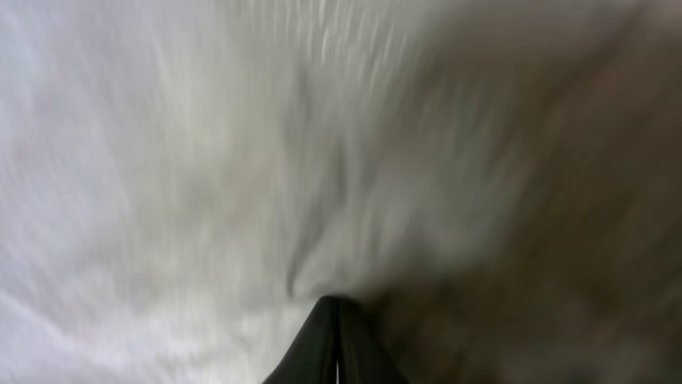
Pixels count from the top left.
> Which sits further from the lens, the spot at pixel <96, 33> or the spot at pixel <472, 242>?
the spot at pixel <96, 33>
> What's the z-distance of the spot at pixel <501, 234> from the camera in inches?
3.0 inches
> How far is the spot at pixel <27, 264> from where the picture was taken in inches?
6.6 inches
> Range to the spot at pixel <646, 54> in inches?
2.4 inches
> What's the length of the vector from the spot at pixel <501, 234> to the spot at pixel <646, 54> in inches?
1.6 inches
